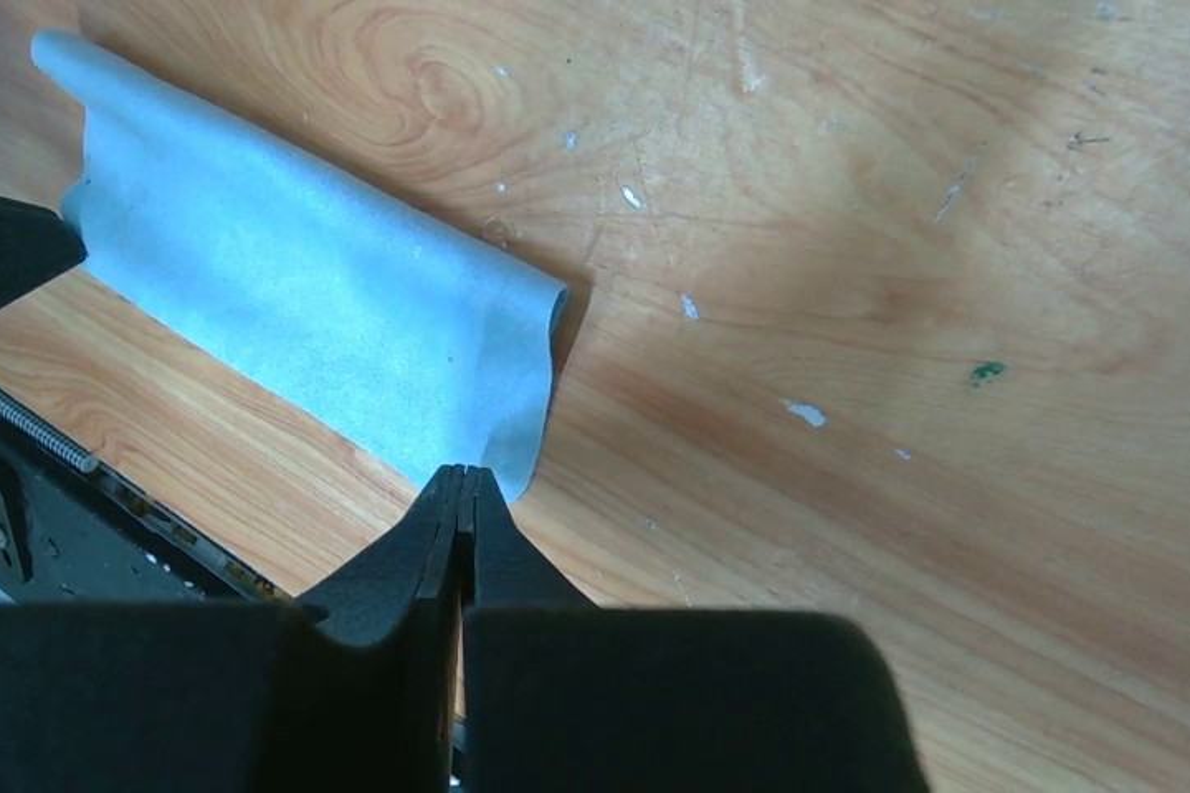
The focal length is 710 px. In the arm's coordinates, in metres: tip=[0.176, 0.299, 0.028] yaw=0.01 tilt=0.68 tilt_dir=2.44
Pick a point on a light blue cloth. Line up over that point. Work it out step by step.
Light blue cloth: pixel (376, 314)
Going straight down, the gripper lands at: (496, 459)
Error right in the picture ≈ -0.027 m
Error up in the picture ≈ 0.030 m
Picture right, in the arm's axes = (cos(yaw), sin(yaw)) = (cos(0.01), sin(0.01)) = (1.000, 0.010)
Picture up, in the arm's axes = (-sin(yaw), cos(yaw)) = (-0.010, 1.000)
Move = error right * picture right + error up * picture up = -0.027 * (1.000, 0.010) + 0.030 * (-0.010, 1.000) = (-0.027, 0.030) m
Target = tip + move = (0.176, 0.299) + (-0.027, 0.030) = (0.149, 0.329) m
Length of the move = sqrt((-0.027)^2 + 0.030^2) = 0.040 m
Lined up before moving (within 0.02 m)? 0.040 >= 0.02, so no
